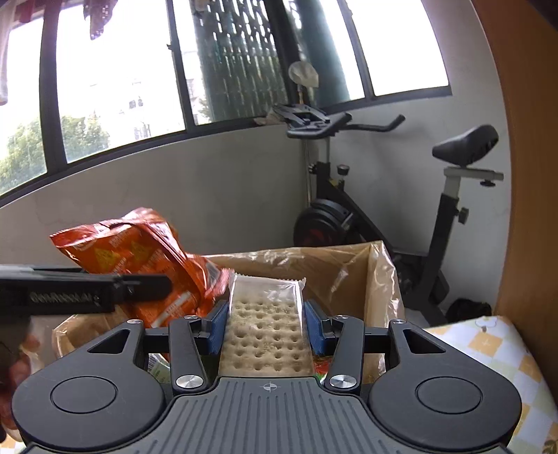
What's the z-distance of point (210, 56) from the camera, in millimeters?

About 1258 millimeters from the camera.

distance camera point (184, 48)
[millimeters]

Maybe 1114 millimeters.

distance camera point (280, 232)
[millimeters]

The camera is 1456 millimeters from point (280, 232).

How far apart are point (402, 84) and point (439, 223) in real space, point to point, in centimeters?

The distance is about 74.2 centimeters.

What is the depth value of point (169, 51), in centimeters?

105.6 centimeters.

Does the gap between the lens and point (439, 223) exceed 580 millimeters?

Yes

